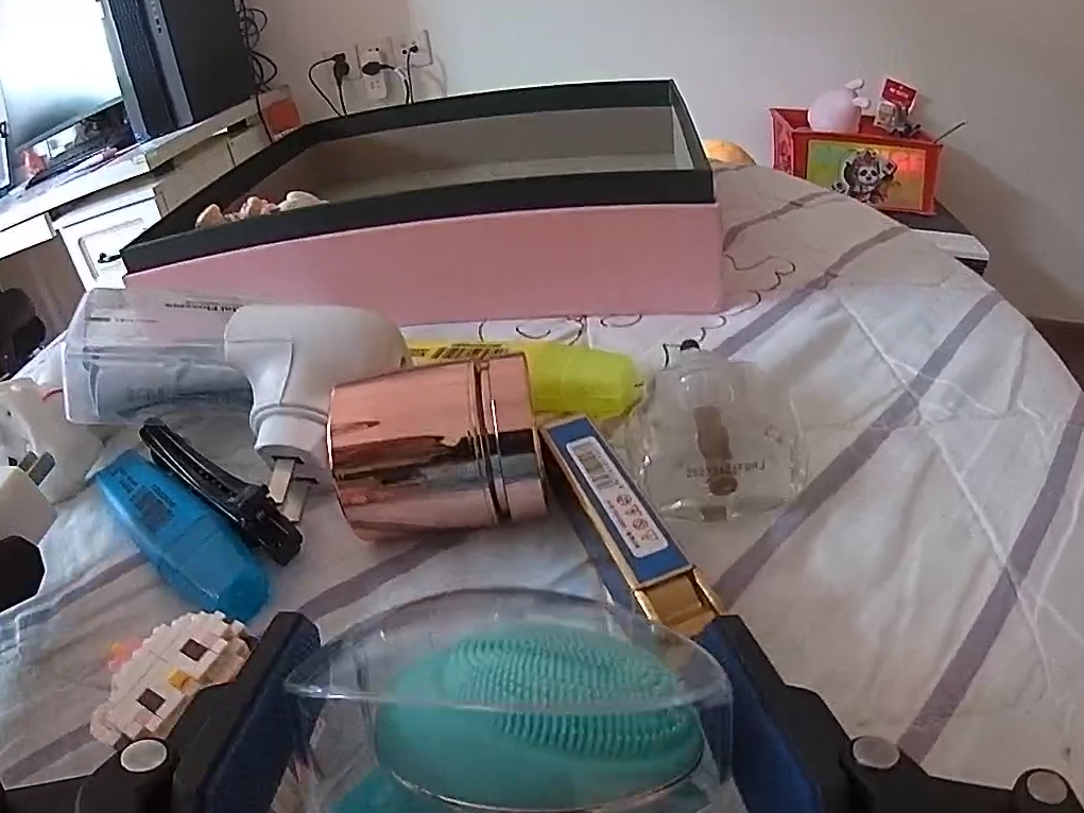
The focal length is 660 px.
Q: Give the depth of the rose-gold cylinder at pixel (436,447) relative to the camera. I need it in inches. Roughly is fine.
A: 6 in.
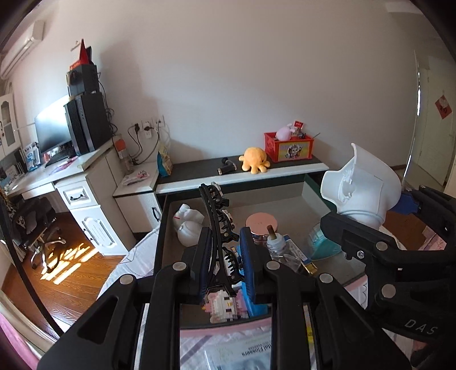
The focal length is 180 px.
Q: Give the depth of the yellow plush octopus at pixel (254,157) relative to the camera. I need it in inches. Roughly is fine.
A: 41 in.
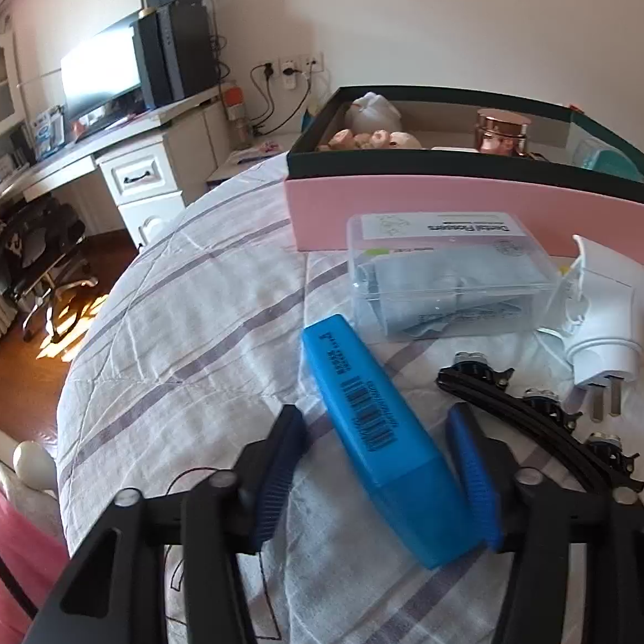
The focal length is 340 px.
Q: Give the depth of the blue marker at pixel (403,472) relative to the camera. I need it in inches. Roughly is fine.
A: 3 in.
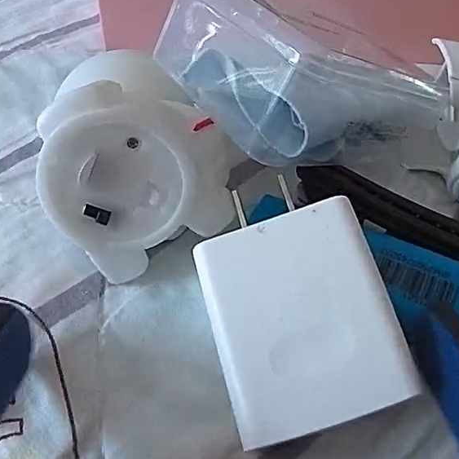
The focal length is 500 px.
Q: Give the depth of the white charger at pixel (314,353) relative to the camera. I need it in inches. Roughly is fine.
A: 4 in.
